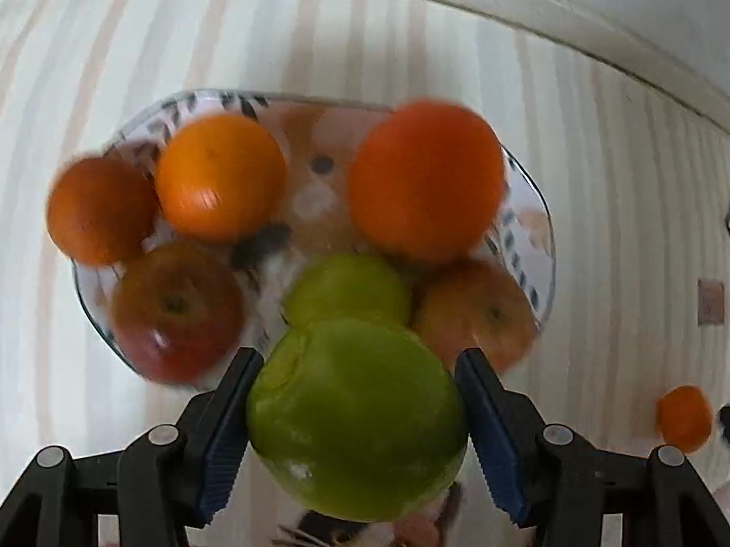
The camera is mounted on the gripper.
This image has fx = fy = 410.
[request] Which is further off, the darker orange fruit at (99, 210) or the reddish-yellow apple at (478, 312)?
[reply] The reddish-yellow apple is deeper.
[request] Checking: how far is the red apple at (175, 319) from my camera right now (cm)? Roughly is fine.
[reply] 15 cm from the camera.
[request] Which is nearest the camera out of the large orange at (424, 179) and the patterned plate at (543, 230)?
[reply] The large orange sits closer.
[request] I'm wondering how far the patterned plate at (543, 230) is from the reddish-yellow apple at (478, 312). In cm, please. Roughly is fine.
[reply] Around 10 cm.
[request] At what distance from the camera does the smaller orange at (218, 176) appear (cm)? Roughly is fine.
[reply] 17 cm, roughly.
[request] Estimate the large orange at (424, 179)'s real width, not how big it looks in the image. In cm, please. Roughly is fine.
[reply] roughly 7 cm
